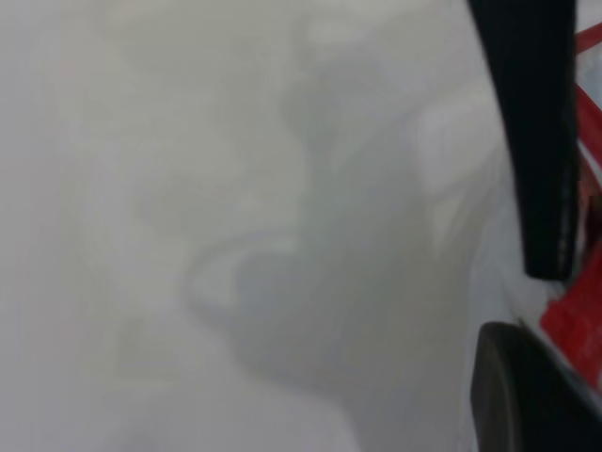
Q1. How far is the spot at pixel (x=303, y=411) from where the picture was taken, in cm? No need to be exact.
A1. 27cm

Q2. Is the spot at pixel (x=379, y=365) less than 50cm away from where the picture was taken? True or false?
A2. true

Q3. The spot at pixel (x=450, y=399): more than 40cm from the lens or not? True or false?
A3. false

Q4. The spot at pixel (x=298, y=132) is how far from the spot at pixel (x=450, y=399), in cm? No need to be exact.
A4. 18cm

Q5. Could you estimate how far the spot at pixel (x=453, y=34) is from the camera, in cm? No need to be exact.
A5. 40cm

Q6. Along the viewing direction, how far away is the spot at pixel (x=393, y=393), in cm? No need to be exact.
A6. 27cm

